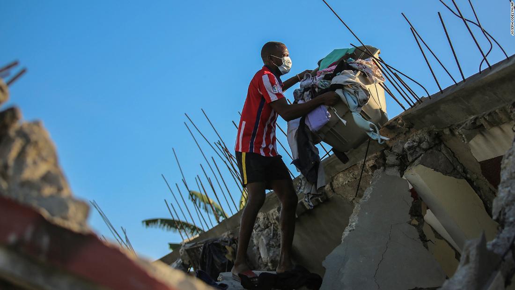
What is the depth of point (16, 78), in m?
1.751
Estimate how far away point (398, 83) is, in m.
3.981
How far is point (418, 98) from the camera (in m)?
3.888
